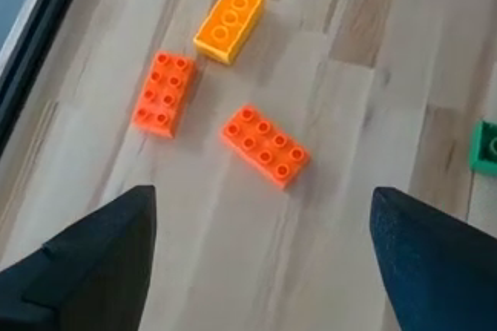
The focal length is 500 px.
teleop check: sideways distance from claw to the orange brick at (x=157, y=112)? -> It comes to 6.6 cm left.
teleop check: sideways distance from claw to the block at (x=229, y=23)? -> It comes to 1.0 cm left.
how far forward along the approach axis is the block at (x=229, y=23) relative to the finger tips -> Approx. 31.8 cm.
What's the remaining forward stroke to the orange brick at (x=157, y=112)? -> Around 27.1 cm forward.
